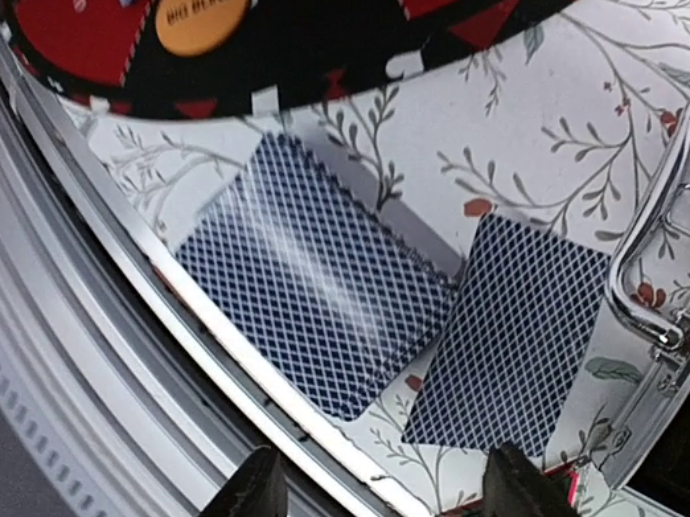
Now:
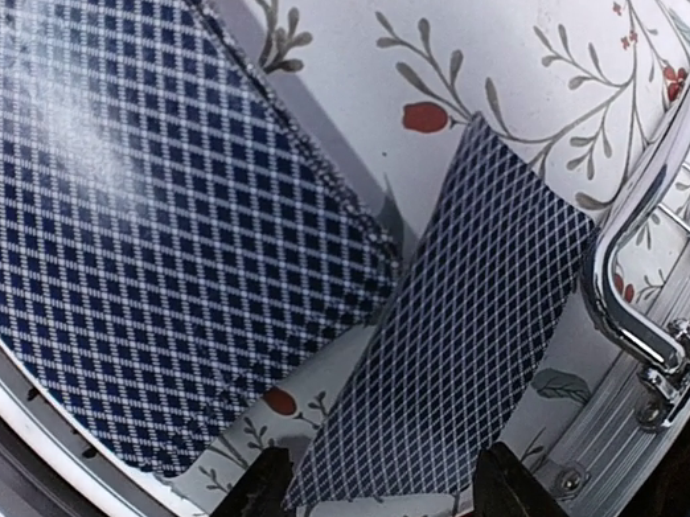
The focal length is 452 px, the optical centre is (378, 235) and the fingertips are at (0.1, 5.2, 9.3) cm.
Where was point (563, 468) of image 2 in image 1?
[617, 431]
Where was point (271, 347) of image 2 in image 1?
[399, 344]
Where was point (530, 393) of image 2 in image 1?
[584, 377]
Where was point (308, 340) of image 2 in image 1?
[418, 340]
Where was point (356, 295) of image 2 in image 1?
[438, 313]
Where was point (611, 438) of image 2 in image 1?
[645, 405]
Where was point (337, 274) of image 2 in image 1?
[427, 303]
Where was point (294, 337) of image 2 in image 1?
[410, 339]
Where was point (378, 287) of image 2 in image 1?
[450, 308]
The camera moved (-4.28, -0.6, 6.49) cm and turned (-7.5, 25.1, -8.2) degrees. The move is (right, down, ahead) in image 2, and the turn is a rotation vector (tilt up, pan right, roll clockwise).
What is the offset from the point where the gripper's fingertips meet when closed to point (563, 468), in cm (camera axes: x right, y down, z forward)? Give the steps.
In image 1: (617, 431)
Lens distortion: large, but it mostly cancels out here
Without the rotation = (617, 431) rotated by (7.5, -25.1, 8.2) degrees = (374, 362)
Parallax in x = 374 - 563 = -189 px
Pixels from centre = 374 - 378 = -4 px
Depth = (focal length * move right - pixels from centre * move ahead) / parallax = (452 * (-4.28) - (-4) * 6.49) / (-189) = (-1934.56 - (-25.96)) / (-189) = -1908.6 / (-189) = 10.1 cm
Right of the camera ≈ 4.9 cm
Down from the camera ≈ 6.1 cm
From the fingertips = (right, down, depth) - fingertips = (4.9, 6.1, 10.1) - (0.1, 5.2, 9.3) = (4.8, 0.9, 0.8) cm
Between the fingers? maybe
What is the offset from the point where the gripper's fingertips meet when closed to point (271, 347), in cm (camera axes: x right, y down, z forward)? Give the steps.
In image 1: (399, 344)
Lens distortion: small
Without the rotation = (399, 344) rotated by (7.5, -25.1, 8.2) degrees = (181, 276)
Parallax in x = 181 - 271 = -90 px
Pixels from centre = 181 - 378 = -197 px
Depth = (focal length * move right - pixels from centre * move ahead) / parallax = (452 * (-4.28) - (-197) * 6.49) / (-90) = (-1934.56 - (-1278.53)) / (-90) = -656.03 / (-90) = 7.3 cm
Right of the camera = (x - centre x) * depth / focal length = (271 - 378) * 7.3 / 452 = -1.7 cm
Down from the camera = (y - centre y) * depth / focal length = (347 - 235) * 7.3 / 452 = 1.8 cm
From the fingertips = (right, down, depth) - fingertips = (-1.7, 1.8, 7.3) - (0.1, 5.2, 9.3) = (-1.8, -3.4, -2.0) cm
Between the fingers? no
